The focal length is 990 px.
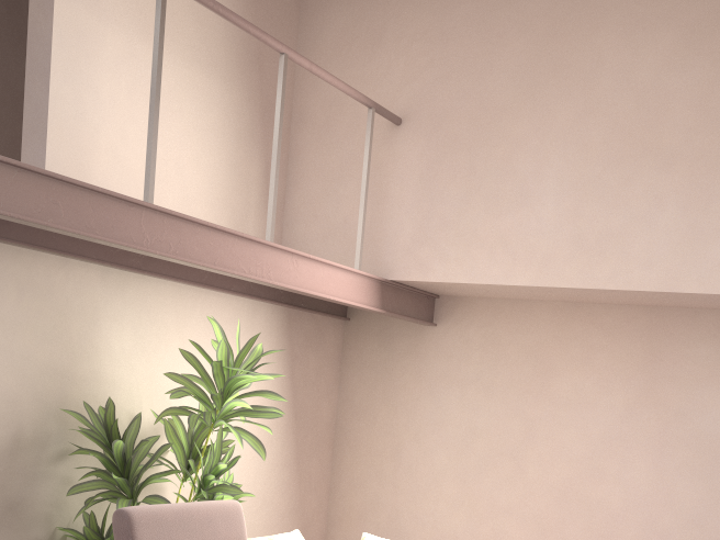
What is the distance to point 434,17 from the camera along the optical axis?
21.1 ft

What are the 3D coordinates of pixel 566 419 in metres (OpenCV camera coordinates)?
(1.32, 0.93, 6.28)

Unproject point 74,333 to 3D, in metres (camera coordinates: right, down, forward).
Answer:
(-1.40, 0.33, 5.14)

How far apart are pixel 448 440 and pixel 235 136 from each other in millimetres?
2322

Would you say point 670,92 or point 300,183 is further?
point 300,183

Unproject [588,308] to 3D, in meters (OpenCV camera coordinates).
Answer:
(1.45, 0.23, 6.34)

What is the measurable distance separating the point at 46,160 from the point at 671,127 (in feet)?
10.5

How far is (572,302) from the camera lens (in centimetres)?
640

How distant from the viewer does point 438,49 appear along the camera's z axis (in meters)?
6.39

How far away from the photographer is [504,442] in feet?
21.3

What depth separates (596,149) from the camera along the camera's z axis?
5766 mm

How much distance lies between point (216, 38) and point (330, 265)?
148 centimetres

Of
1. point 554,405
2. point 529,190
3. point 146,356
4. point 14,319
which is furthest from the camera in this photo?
point 554,405

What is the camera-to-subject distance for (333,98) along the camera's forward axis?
6.73 m

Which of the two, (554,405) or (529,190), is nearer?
(529,190)

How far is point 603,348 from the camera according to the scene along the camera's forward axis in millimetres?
6239

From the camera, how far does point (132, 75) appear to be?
5671 mm

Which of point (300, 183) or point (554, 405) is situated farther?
point (300, 183)

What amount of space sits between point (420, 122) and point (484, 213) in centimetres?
72

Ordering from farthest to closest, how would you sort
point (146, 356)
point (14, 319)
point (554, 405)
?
point (554, 405)
point (146, 356)
point (14, 319)

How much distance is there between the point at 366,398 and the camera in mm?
7068

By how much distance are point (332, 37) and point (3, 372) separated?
3.14 m

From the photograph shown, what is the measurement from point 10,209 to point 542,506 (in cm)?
377
